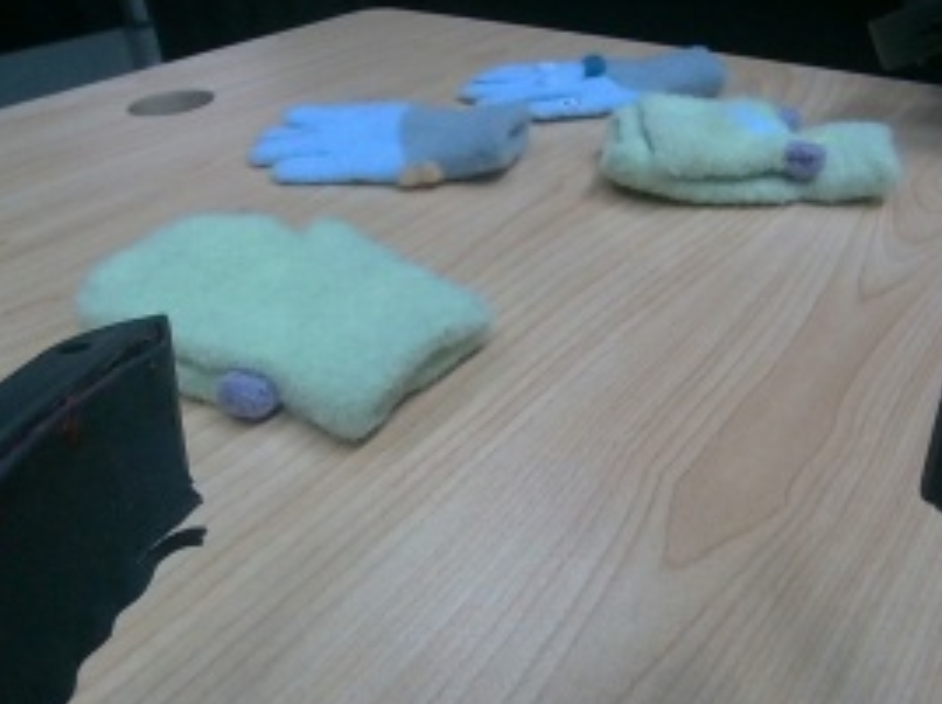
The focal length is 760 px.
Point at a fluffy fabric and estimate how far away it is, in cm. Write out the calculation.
Pixel: (306, 309)
Opposite edges: (101, 266), (456, 361)
Apparent size = sqrt((456 - 101)^2 + (361 - 266)^2) = 367 px
True size ≈ 11.0 cm
Depth = focal length * true size / apparent size = 760 * 11.0 / 367 = 22.8 cm
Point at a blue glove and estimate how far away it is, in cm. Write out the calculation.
Pixel: (569, 89)
Opposite edges: (464, 98), (722, 74)
Apparent size = sqrt((722 - 464)^2 + (98 - 74)^2) = 259 px
True size ≈ 13.3 cm
Depth = focal length * true size / apparent size = 760 * 13.3 / 259 = 39.0 cm
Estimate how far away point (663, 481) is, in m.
0.178
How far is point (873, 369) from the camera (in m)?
0.209
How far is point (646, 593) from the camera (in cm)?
15.2
